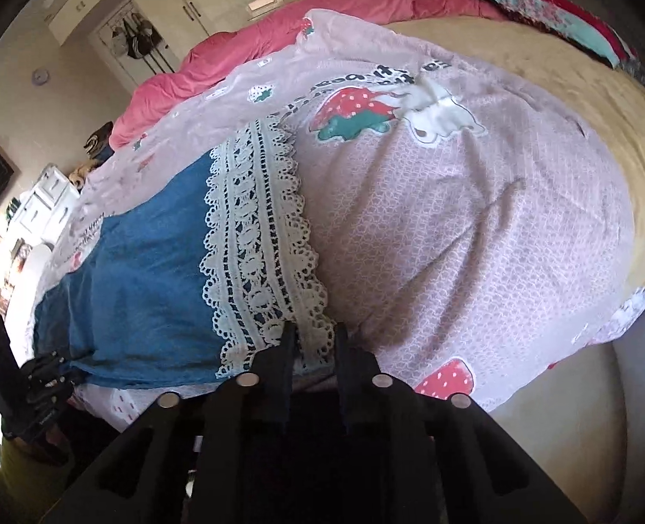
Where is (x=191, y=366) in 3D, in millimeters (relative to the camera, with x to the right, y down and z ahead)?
(-77, 62, 131)

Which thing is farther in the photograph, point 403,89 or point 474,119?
point 403,89

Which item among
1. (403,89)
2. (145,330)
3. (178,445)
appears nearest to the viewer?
(178,445)

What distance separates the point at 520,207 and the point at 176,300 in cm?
21.6

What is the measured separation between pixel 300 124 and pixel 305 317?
0.188 metres

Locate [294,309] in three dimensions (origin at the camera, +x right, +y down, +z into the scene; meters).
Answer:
(-0.013, 0.023, 0.122)

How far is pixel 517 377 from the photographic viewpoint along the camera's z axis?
10.3 cm

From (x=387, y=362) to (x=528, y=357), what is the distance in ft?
0.270

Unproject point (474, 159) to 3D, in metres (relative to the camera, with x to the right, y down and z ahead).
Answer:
(0.095, -0.064, 0.133)

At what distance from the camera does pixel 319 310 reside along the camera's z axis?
4.73 inches

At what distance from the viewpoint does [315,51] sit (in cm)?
39.3

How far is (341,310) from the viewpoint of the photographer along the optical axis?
124 millimetres

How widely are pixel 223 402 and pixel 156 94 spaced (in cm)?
99.2

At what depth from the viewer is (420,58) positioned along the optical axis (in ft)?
0.794

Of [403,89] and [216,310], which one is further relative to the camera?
[403,89]

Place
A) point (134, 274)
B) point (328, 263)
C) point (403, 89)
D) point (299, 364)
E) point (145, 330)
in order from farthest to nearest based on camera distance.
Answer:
point (403, 89) > point (134, 274) > point (145, 330) > point (328, 263) > point (299, 364)

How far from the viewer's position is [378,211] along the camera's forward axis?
134 mm

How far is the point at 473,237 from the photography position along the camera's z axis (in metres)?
0.114

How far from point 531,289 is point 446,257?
0.051 m

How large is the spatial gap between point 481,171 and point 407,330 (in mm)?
103

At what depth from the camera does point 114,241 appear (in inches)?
8.81

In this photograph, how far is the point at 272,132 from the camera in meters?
0.183

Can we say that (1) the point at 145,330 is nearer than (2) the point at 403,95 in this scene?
Yes
